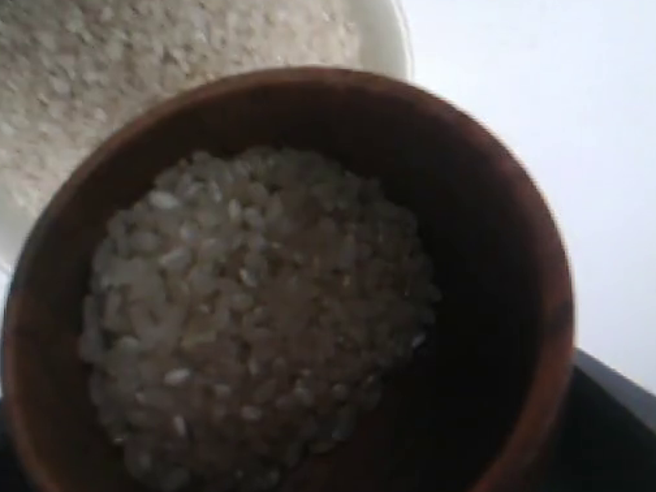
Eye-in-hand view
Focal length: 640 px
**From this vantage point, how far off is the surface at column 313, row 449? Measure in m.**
~0.109 metres.

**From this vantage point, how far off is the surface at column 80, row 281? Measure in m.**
~0.101 metres.

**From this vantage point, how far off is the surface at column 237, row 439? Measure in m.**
~0.103 metres.

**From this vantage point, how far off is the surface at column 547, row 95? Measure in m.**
~0.276 metres.

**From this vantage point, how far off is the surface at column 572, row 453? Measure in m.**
~0.103 metres.

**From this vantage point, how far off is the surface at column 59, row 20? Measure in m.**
~0.159 metres.

